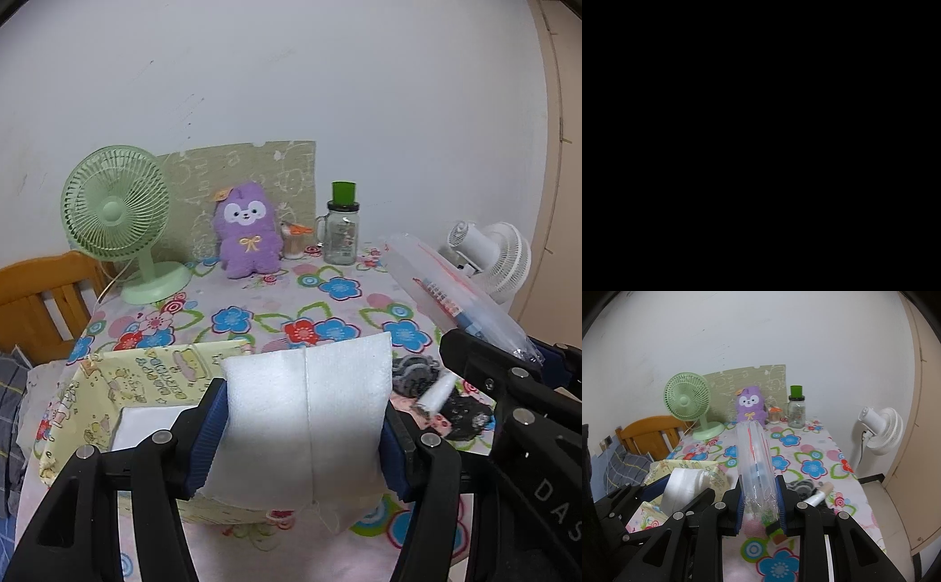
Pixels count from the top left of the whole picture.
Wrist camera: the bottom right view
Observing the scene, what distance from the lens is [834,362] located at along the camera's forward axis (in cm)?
54.8

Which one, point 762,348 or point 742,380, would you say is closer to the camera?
point 762,348

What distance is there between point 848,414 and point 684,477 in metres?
0.858

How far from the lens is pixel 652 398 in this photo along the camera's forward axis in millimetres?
664

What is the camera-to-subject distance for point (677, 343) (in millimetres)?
497

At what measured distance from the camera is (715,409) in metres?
0.722

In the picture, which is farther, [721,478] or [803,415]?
[803,415]

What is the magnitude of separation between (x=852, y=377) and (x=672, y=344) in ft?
3.351

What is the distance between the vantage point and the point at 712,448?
541 millimetres

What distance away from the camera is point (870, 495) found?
3.020 ft

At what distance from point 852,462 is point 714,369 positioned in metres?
1.120

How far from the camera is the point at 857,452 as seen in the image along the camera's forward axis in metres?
0.837

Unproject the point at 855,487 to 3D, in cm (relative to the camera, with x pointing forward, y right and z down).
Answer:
(29.4, 25.5, 11.7)

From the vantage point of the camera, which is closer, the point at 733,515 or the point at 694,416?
the point at 733,515

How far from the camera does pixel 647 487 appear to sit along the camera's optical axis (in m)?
0.115

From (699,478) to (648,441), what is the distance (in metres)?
1.057

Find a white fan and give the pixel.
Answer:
(880, 430)

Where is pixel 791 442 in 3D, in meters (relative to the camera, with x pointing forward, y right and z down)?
(0.513, 0.116, -0.007)

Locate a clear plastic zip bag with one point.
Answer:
[755,447]

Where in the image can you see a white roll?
[818, 495]

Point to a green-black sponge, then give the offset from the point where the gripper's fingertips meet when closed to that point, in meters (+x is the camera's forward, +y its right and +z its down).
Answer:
(775, 531), offset (0.092, 0.027, 0.128)
